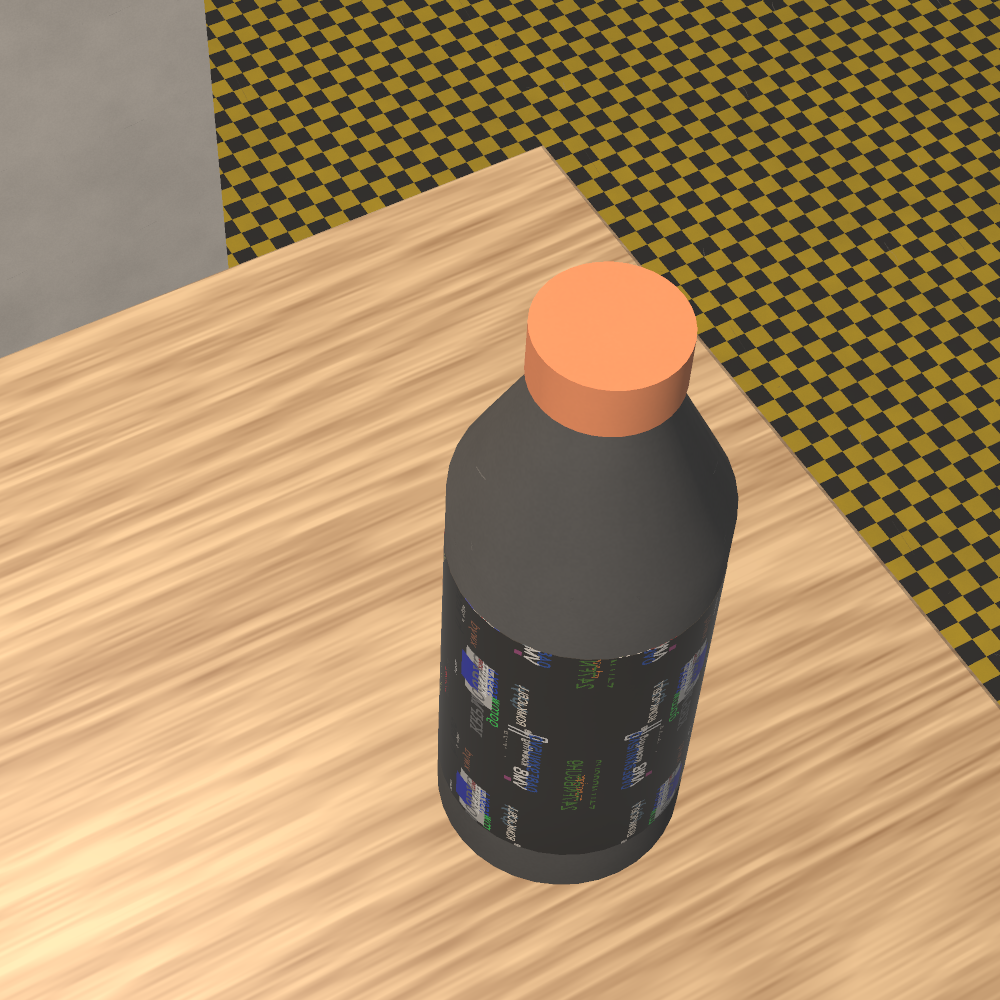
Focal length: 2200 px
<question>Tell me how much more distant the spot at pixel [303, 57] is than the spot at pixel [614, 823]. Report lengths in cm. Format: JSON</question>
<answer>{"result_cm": 117.6}</answer>
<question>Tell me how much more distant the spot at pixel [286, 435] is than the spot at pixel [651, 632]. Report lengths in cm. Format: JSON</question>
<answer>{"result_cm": 15.5}</answer>
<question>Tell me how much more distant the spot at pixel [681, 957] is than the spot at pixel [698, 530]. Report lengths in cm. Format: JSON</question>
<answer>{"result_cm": 8.0}</answer>
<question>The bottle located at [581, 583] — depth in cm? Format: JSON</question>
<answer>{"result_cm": 40.8}</answer>
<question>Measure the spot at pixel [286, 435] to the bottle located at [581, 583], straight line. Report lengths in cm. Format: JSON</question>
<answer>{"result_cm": 18.5}</answer>
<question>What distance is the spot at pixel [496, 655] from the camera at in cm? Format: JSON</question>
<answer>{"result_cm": 43.4}</answer>
